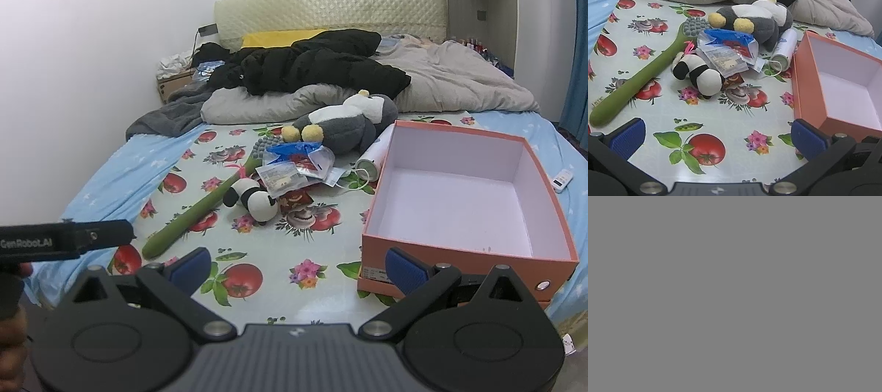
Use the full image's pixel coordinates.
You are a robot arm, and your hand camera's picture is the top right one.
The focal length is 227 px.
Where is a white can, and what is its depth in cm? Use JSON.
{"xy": [784, 48], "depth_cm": 63.9}
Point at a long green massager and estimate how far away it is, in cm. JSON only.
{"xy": [638, 84], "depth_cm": 45.7}
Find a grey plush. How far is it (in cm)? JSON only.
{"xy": [755, 22], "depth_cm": 61.4}
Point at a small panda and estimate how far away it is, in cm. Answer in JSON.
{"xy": [699, 73], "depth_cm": 48.6}
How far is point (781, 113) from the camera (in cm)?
51.0
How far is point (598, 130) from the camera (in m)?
0.367
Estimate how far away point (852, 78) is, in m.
0.666
